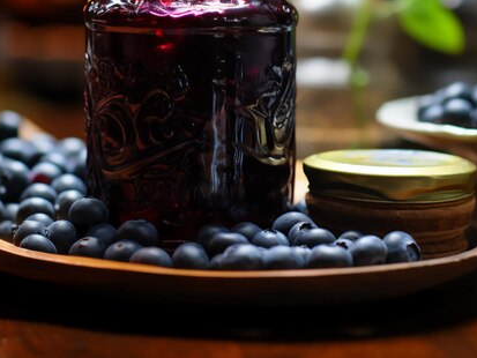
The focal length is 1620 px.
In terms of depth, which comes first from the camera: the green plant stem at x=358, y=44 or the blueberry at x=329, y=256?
The blueberry.
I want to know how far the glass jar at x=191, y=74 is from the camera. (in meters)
About 0.620m.
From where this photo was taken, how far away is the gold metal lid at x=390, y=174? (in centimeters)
About 60.9cm.
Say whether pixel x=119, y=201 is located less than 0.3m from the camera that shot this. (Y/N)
N.
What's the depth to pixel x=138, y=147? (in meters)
About 0.627m.
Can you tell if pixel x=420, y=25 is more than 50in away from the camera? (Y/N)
N.
